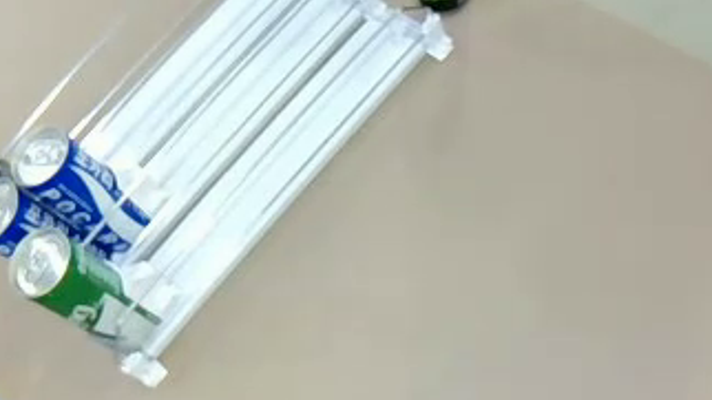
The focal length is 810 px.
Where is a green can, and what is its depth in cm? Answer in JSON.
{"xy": [67, 279], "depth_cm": 52.3}
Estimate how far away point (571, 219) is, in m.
0.583
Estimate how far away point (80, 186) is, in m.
0.582
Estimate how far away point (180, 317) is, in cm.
63.4
